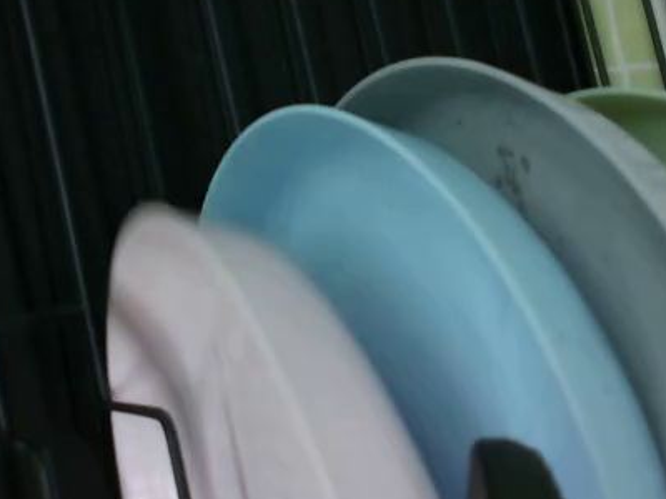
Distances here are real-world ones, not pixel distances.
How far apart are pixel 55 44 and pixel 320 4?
0.086 m

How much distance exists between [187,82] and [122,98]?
21 mm

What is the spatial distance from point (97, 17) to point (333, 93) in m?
0.077

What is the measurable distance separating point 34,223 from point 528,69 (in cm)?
17.7

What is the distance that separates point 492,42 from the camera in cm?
34.9

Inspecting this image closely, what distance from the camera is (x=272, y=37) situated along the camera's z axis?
1.047 feet

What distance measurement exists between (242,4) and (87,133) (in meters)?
0.066

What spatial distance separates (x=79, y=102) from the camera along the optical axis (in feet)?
0.963

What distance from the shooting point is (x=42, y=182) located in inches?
11.27

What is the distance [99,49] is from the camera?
0.298 m

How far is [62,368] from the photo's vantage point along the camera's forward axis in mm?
281

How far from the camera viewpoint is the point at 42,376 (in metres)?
0.279

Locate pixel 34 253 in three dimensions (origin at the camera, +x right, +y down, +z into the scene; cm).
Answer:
(-8.5, 0.1, 28.2)

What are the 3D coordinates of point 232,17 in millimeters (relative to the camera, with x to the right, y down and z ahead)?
(-32, -73, 315)

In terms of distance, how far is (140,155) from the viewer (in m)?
0.299

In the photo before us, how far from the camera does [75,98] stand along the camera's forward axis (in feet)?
0.962

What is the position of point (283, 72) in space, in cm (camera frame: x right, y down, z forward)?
(-1.6, -5.6, 31.9)
